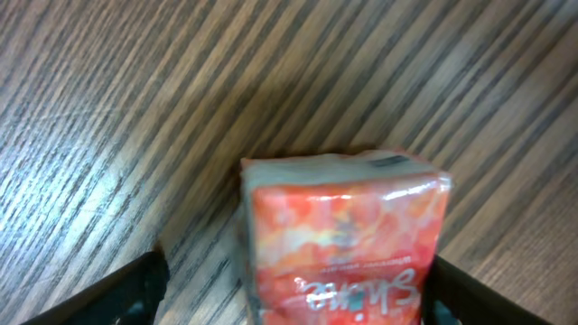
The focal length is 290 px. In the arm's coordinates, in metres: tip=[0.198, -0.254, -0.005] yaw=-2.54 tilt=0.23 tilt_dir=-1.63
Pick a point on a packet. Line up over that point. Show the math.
Packet: pixel (341, 227)
Where the gripper would land: (286, 266)
Offset right in the image ≈ 0.011 m
Offset up in the image ≈ 0.024 m
Image right, in the arm's axes = (cos(yaw), sin(yaw)) = (cos(-2.54), sin(-2.54)) = (-0.824, -0.566)
Image up, in the arm's axes = (-sin(yaw), cos(yaw)) = (0.566, -0.824)
Move = offset right × image right + offset up × image up = 0.011 × (-0.824, -0.566) + 0.024 × (0.566, -0.824) = (0.005, -0.026) m
Target = tip + move = (0.198, -0.254) + (0.005, -0.026) = (0.203, -0.280) m
Distance to move = √(0.005² + (-0.026)²) = 0.026 m
Lined up before the move (within 0.02 m)? 0.026 ≥ 0.02, so no
